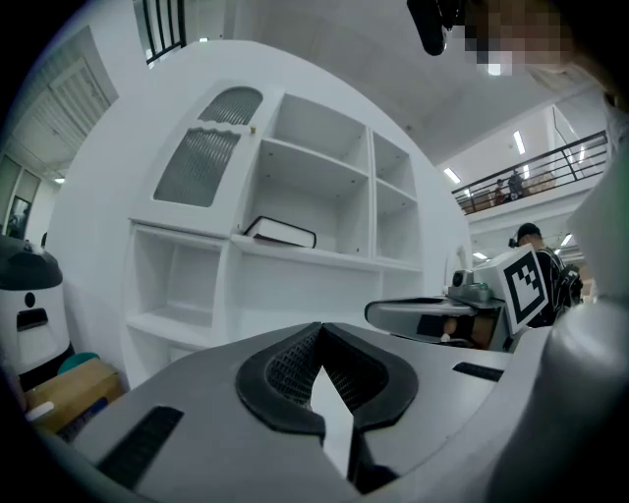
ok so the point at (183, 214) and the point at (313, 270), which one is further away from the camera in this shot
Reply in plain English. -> Between the point at (313, 270) and the point at (183, 214), the one that lies farther from the camera is the point at (313, 270).
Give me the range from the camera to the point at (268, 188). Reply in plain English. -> Measured from the camera, the point at (268, 188) is 60.2 cm away.
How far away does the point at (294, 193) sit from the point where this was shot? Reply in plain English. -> The camera depth at the point at (294, 193) is 64.1 cm.
